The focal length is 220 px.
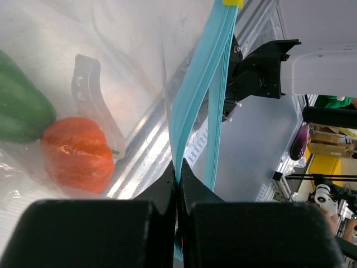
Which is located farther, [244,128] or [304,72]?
[244,128]

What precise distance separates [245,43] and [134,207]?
51.2 centimetres

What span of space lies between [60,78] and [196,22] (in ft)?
0.814

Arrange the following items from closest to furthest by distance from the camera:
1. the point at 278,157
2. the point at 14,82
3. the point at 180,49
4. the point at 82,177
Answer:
the point at 14,82 < the point at 82,177 < the point at 180,49 < the point at 278,157

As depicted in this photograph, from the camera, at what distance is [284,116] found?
69.1 cm

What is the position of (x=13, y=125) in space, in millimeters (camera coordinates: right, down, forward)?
(-169, -7, 224)

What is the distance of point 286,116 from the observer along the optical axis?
709 millimetres

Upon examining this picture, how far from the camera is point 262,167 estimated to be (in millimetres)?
642

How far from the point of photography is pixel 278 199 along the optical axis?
0.785m

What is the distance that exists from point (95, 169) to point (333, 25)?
2.033 feet

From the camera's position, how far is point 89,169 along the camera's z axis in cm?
26.2

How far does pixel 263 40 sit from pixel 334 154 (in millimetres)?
3780

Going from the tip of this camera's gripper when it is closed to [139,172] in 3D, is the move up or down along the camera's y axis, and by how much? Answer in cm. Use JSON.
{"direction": "down", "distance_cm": 4.6}

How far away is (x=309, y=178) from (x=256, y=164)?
2.336m

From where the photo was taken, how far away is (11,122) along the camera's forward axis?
8.76 inches

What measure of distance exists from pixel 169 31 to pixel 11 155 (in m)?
0.267

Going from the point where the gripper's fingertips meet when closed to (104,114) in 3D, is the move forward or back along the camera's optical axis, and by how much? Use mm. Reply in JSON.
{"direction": "forward", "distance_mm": 142}

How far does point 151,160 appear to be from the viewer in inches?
14.08

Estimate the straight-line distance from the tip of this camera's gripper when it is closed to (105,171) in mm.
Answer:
164

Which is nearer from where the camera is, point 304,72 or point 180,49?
point 304,72

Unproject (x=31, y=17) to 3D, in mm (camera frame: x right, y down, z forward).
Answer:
(-147, -114, 219)

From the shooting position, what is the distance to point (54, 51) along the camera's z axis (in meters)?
0.238

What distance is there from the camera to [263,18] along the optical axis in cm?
50.8

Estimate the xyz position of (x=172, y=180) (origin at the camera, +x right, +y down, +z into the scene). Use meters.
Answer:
(-0.003, 0.023, 0.104)

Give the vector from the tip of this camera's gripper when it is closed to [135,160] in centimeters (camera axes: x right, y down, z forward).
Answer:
(-6.5, 2.6, 18.8)

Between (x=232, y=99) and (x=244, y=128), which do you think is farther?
(x=244, y=128)

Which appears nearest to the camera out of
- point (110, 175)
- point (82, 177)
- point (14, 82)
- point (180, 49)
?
point (14, 82)
